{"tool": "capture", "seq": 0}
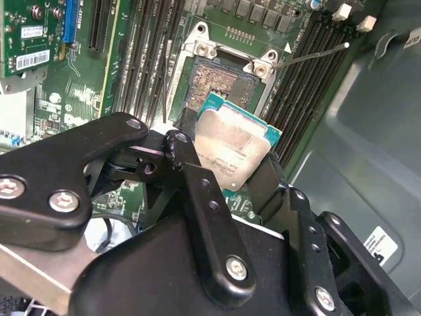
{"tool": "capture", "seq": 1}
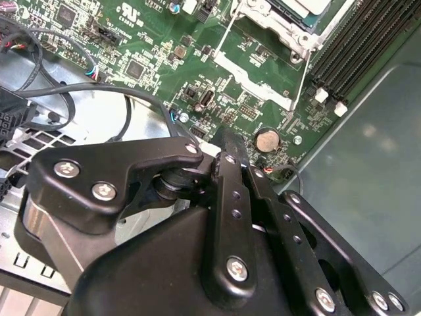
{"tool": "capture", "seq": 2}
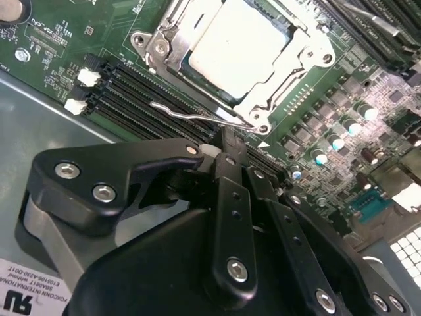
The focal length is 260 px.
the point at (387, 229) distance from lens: 19.0 centimetres.
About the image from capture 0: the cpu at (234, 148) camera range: 14.1 centimetres.
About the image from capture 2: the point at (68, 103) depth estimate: 14.9 centimetres.
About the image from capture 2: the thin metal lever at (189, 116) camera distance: 16.9 centimetres.
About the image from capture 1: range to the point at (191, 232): 7.6 centimetres.
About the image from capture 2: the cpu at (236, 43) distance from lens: 14.2 centimetres.
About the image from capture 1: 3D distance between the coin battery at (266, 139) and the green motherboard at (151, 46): 11.9 centimetres.
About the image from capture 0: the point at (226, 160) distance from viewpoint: 14.5 centimetres.
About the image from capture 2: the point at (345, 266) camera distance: 8.9 centimetres.
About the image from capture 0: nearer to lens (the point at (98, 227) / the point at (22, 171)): The point at (22, 171).
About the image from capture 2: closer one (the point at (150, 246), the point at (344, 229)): The point at (150, 246).
